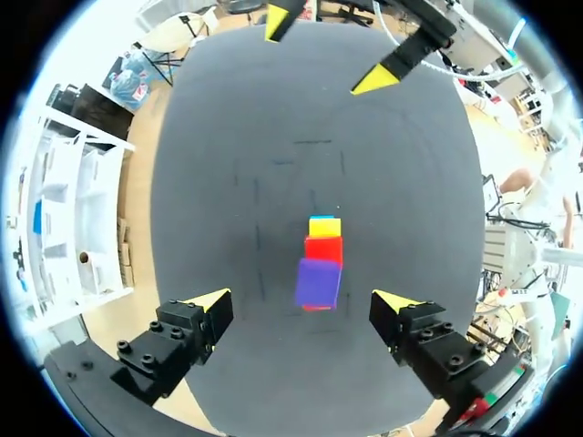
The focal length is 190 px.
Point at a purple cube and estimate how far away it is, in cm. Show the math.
Location: (319, 277)
Edge pixels: (297, 281), (339, 286)
Size in the image = √((339 − 297)² + (286 − 281)²) = 42 px
Actual size ≈ 3.6 cm
Distance from the camera = focal length × actual size / size in the image = 190 × 3.6 / 42 = 16.3 cm
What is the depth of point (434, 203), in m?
0.275
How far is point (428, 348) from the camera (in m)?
0.044
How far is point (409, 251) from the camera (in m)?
0.276
